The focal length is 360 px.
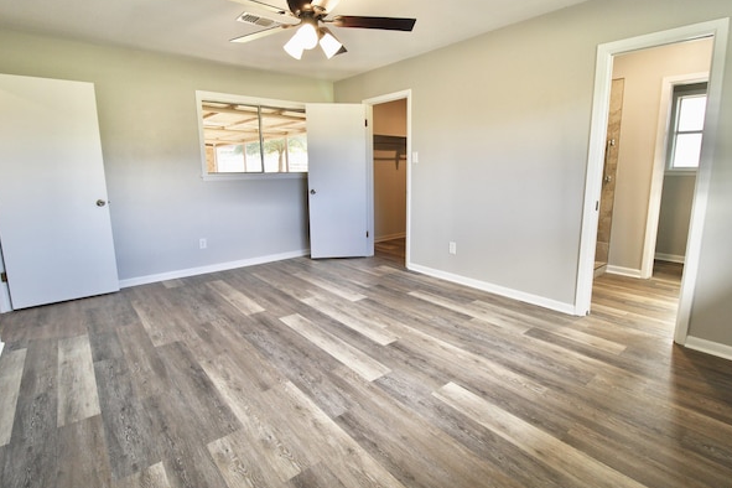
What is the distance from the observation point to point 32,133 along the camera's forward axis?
123 inches

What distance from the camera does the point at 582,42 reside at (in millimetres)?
2676

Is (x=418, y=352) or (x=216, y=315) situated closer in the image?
(x=418, y=352)

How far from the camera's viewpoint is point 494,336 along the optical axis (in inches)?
104

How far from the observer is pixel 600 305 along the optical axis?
321 cm

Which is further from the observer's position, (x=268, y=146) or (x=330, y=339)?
(x=268, y=146)

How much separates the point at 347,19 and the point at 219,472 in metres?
2.57

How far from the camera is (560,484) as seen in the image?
1.42m

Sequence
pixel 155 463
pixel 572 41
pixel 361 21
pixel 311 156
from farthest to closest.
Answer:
pixel 311 156 > pixel 572 41 > pixel 361 21 > pixel 155 463

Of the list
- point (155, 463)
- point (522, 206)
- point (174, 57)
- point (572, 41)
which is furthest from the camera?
point (174, 57)

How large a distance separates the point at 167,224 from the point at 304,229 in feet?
5.72

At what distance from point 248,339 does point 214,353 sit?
25 centimetres

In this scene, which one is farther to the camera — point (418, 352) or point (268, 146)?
point (268, 146)

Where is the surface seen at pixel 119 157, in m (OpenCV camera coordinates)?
(-2.56, -0.89, 3.70)

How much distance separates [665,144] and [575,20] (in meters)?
1.94

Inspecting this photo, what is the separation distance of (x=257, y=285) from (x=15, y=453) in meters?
2.36

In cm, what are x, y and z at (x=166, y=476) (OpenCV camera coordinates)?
(-82, 95, 150)

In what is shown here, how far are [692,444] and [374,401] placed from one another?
1.46m

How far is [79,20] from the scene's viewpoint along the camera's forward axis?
2.88m

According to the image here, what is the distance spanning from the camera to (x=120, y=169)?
372cm

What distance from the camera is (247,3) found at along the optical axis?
2.05 m

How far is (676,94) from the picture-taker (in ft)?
13.9

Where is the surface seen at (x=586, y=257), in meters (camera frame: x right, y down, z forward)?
(1.78, 0.10, 2.87)
